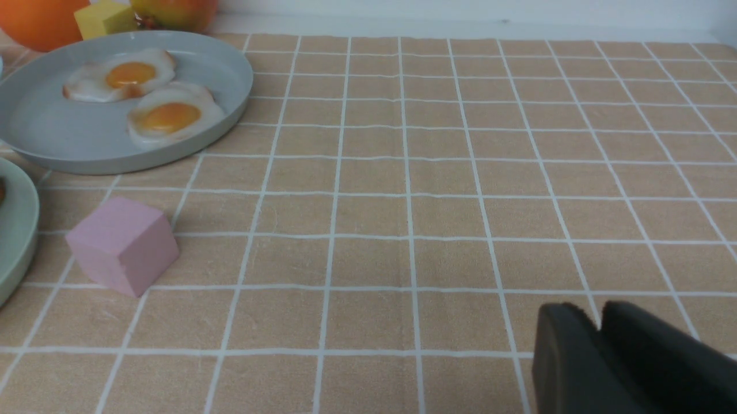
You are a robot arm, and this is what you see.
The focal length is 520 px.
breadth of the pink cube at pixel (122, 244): 5.2cm
